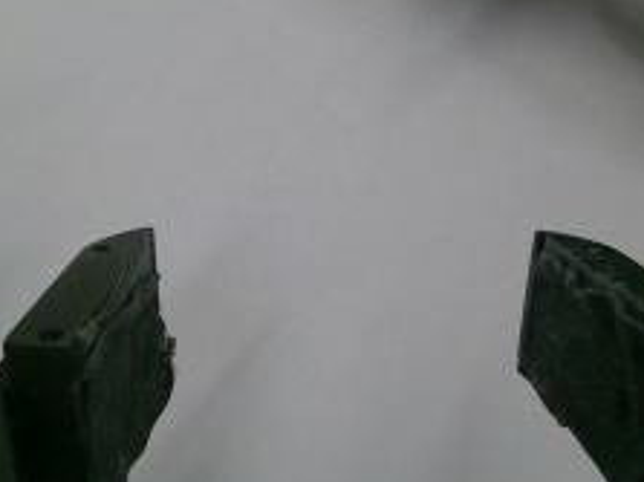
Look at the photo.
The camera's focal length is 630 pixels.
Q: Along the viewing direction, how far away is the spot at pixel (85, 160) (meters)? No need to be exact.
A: The depth is 0.18 m.
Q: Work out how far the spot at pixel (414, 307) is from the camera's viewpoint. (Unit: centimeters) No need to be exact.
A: The spot at pixel (414, 307) sits about 19 cm away.
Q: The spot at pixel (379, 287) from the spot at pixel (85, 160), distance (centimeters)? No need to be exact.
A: Estimated: 10 cm.
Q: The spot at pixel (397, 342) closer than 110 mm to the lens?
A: No.
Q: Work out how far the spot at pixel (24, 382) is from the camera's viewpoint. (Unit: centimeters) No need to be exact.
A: The camera is 7 cm from the spot at pixel (24, 382).
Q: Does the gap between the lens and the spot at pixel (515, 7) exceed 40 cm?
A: No.
